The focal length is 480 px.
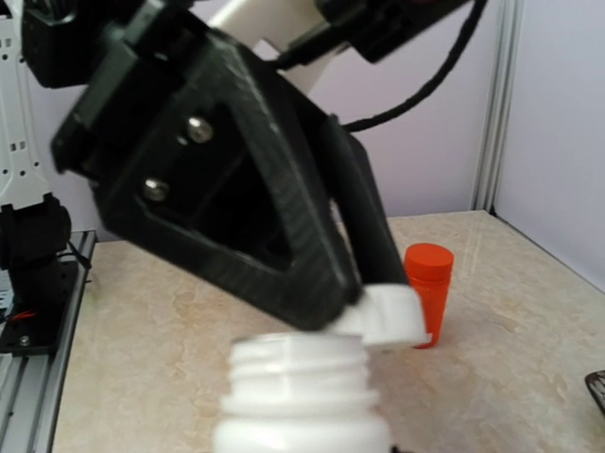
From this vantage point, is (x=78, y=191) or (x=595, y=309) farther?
(x=78, y=191)

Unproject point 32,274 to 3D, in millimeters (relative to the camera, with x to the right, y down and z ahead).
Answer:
(-309, 55, 517)

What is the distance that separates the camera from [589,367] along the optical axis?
1.581ft

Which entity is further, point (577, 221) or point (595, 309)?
point (577, 221)

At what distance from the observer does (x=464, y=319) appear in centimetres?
57.0

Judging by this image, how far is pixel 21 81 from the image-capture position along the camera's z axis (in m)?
0.432

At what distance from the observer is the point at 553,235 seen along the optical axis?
0.772 m

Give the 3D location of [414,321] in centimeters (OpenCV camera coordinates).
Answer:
(2.6, 2.1, 10.4)

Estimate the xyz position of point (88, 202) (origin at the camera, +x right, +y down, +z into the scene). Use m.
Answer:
(-0.344, -0.040, 0.754)

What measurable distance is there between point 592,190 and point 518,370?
359mm

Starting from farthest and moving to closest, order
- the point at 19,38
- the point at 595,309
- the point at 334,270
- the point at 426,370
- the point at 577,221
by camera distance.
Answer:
the point at 577,221 > the point at 595,309 > the point at 426,370 > the point at 19,38 > the point at 334,270

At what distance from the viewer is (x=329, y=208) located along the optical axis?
0.361 feet

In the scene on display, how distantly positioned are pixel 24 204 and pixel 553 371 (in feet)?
1.959

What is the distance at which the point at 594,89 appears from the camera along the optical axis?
646mm

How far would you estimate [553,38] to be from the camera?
0.713 meters

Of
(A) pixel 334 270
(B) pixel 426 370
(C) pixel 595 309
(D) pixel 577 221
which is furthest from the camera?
(D) pixel 577 221

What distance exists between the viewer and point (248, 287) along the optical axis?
0.360 feet

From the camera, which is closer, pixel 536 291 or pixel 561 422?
pixel 561 422

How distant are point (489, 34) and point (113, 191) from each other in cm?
86.2

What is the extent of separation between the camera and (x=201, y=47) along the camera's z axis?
13.4 cm

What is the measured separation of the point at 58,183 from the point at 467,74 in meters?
0.738

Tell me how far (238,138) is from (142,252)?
61.9cm

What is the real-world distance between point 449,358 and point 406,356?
49 millimetres
